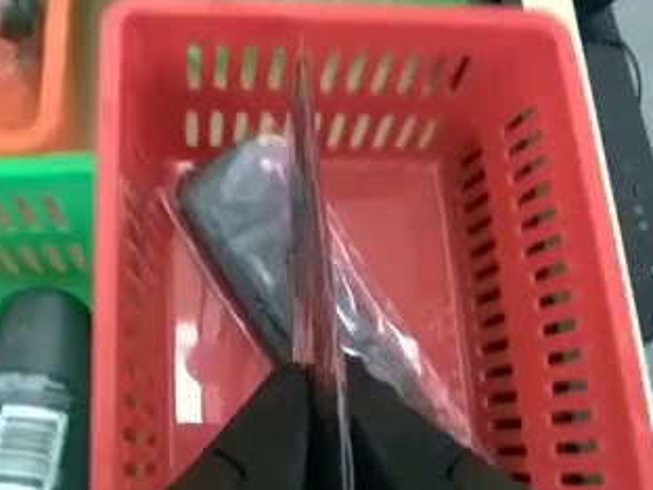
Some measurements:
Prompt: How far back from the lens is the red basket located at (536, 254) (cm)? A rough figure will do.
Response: The camera is 18 cm from the red basket located at (536, 254).

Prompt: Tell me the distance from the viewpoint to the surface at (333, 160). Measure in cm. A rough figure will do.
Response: 20 cm or so.

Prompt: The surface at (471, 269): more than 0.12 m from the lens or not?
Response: Yes.

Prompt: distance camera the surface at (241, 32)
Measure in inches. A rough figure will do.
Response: It's about 6 in away.

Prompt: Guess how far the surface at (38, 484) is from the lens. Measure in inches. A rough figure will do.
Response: Approximately 6 in.

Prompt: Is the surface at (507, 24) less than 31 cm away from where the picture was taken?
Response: Yes.

